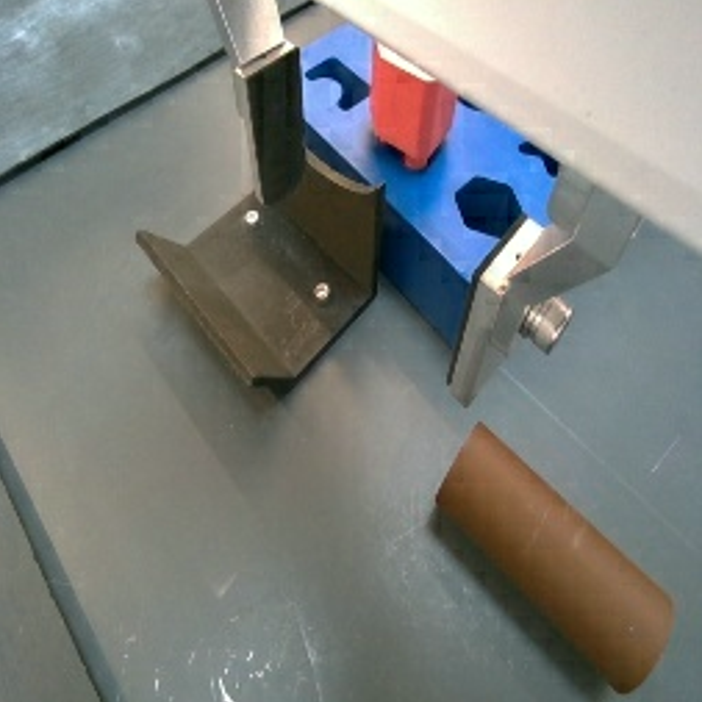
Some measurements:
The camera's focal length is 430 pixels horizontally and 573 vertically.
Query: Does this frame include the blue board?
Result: Yes.
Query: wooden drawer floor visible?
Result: No.
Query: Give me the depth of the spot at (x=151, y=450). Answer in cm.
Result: 25.2 cm.
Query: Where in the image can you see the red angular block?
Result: (x=417, y=112)
